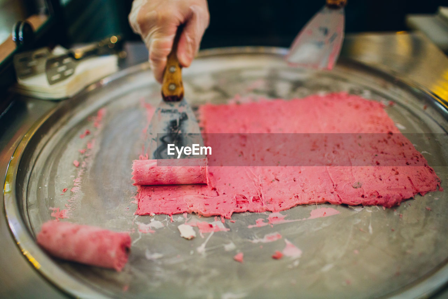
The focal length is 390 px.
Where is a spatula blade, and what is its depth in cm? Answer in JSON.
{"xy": [319, 40], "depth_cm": 55.5}
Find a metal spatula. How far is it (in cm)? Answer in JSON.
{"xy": [172, 114], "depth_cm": 44.6}
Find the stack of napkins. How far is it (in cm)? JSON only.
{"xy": [70, 83], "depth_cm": 52.8}
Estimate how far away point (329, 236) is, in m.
0.37
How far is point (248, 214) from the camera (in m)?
0.39
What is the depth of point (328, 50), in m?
0.55
